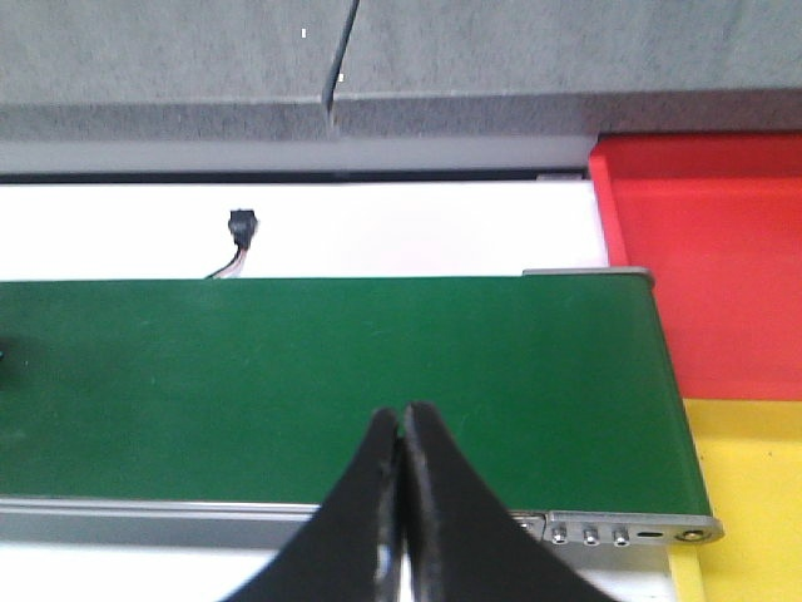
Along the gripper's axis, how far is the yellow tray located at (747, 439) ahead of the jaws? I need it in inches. approx. 8.7 inches
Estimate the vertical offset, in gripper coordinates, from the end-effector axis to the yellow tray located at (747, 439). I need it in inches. down by 5.8 inches
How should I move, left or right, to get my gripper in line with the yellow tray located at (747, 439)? right
